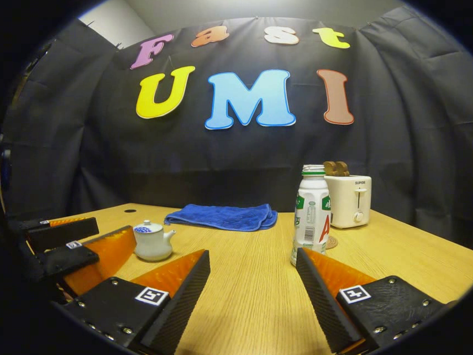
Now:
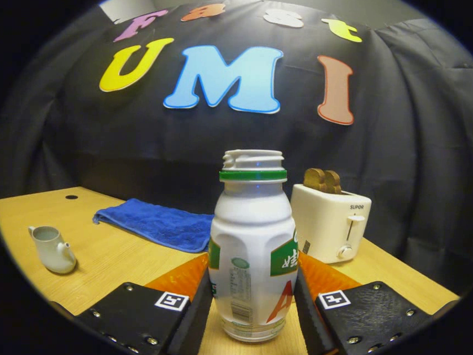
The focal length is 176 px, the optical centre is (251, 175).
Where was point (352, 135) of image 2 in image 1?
[354, 132]
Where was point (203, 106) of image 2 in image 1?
[237, 126]
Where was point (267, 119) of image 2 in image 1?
[288, 129]
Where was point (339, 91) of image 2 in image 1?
[338, 98]
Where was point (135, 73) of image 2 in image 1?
[171, 100]
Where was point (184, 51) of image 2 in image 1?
[209, 79]
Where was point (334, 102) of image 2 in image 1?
[336, 107]
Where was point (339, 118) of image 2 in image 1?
[341, 120]
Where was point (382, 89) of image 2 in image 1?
[373, 88]
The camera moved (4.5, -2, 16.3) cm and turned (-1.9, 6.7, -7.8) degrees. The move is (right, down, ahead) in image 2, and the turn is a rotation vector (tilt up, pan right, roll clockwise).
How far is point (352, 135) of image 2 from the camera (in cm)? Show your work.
In image 1: (354, 132)
Lens distortion: too large to triangulate
Depth by eye: about 49.5 cm
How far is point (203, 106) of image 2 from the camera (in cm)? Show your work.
In image 1: (237, 126)
Lens distortion: too large to triangulate
Depth by eye: about 45.4 cm
